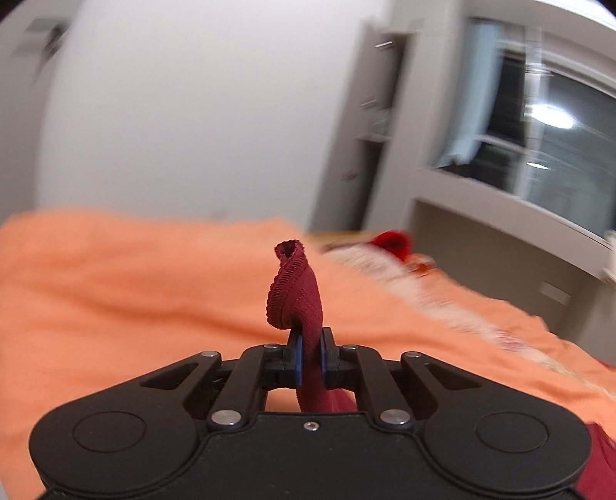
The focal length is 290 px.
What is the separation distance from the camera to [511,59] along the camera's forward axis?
1.544 m

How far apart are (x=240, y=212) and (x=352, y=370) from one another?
157.4 centimetres

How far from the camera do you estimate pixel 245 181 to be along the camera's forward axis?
59.34 inches

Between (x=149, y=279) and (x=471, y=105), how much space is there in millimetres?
2329

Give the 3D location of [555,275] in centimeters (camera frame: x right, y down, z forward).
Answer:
(181.7, 7.6, 159.8)

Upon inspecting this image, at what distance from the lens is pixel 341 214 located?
7.207 ft

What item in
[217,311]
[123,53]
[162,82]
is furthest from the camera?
[162,82]

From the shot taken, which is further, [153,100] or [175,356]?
[153,100]

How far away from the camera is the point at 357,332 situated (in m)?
0.415

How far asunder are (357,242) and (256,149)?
80.5 cm

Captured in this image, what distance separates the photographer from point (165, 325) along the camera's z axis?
0.311 m

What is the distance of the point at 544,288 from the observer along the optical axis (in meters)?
1.663

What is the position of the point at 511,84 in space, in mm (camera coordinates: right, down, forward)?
(1681, -1541, 1645)

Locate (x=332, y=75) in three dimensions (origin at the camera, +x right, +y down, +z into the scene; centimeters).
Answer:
(12.1, -121.7, 154.8)

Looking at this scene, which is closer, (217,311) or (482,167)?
(217,311)

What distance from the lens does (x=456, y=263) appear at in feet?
6.966

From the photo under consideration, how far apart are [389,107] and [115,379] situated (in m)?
2.431

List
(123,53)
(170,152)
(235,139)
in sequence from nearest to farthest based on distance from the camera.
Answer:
(123,53) → (170,152) → (235,139)

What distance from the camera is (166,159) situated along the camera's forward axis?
1.139 metres

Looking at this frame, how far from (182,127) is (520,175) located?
2.400m

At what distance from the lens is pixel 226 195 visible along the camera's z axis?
1.464 m

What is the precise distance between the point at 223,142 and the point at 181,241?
1.088 m

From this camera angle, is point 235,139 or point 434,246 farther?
point 434,246
